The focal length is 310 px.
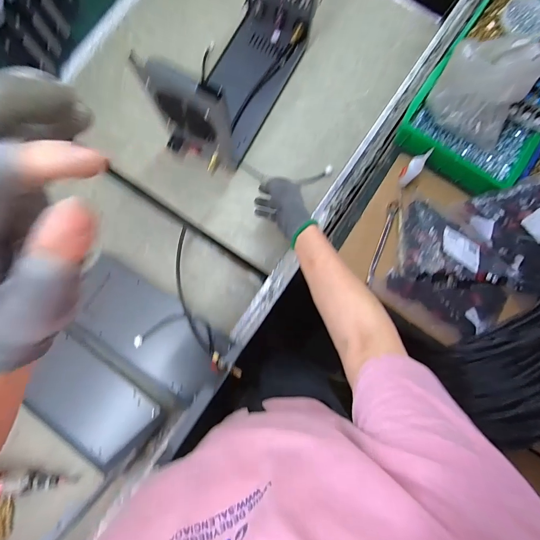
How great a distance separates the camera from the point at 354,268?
641mm

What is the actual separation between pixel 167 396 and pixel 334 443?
0.44 meters

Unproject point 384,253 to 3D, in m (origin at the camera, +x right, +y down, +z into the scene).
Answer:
(0.241, -0.034, 0.659)

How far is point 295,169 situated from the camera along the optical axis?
2.302 ft

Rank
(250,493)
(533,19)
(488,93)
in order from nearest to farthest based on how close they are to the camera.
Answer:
(250,493) < (488,93) < (533,19)

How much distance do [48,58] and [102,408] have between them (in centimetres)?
73.5

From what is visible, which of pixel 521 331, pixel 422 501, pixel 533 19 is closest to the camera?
pixel 422 501

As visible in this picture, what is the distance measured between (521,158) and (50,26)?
39.98 inches

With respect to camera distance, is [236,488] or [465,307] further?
[465,307]

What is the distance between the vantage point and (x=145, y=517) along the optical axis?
0.850 ft

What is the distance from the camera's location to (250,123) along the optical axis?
2.276ft

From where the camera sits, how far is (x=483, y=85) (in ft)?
1.85

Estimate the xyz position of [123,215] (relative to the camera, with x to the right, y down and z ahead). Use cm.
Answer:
(-30.7, -11.3, 65.6)

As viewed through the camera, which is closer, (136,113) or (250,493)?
(250,493)

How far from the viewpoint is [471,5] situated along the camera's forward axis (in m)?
0.80

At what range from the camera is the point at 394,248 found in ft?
2.15

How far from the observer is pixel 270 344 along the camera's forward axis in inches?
24.49

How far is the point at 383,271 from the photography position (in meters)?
0.65

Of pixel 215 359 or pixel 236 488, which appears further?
pixel 215 359

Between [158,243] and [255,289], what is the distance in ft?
0.74

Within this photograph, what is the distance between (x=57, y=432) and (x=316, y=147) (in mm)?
797

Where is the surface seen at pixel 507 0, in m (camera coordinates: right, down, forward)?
(0.549, -0.622, 0.726)

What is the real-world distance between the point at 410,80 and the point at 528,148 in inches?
11.93
